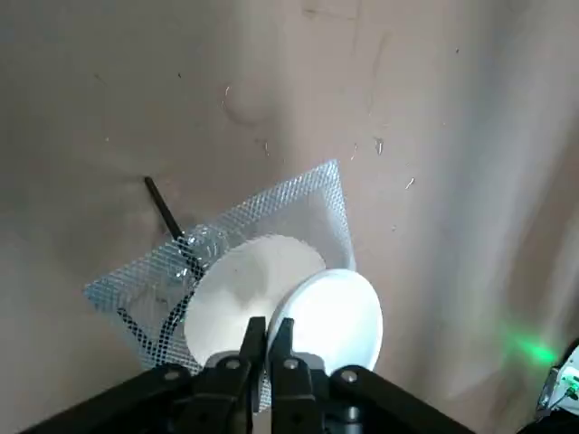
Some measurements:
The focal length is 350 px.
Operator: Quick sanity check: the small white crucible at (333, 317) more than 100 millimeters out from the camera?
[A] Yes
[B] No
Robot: [A] Yes
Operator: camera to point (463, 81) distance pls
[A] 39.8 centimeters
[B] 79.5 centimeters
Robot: [A] 39.8 centimeters
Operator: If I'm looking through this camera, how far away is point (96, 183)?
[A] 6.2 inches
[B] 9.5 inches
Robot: [B] 9.5 inches
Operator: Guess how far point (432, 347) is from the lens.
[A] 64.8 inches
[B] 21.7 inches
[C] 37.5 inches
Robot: [B] 21.7 inches
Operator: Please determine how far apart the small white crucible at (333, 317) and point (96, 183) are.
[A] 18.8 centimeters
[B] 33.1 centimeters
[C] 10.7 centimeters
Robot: [A] 18.8 centimeters
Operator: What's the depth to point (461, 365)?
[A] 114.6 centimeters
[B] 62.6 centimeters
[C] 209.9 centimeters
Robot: [B] 62.6 centimeters
